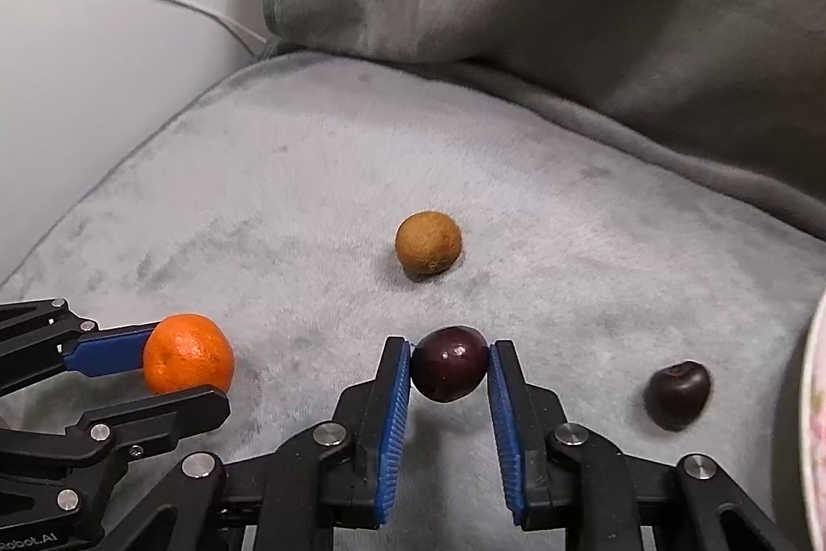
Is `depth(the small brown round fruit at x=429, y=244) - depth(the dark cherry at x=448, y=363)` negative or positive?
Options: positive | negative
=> positive
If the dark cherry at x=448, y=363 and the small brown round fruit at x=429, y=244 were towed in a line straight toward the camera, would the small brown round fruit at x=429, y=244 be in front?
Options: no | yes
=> no
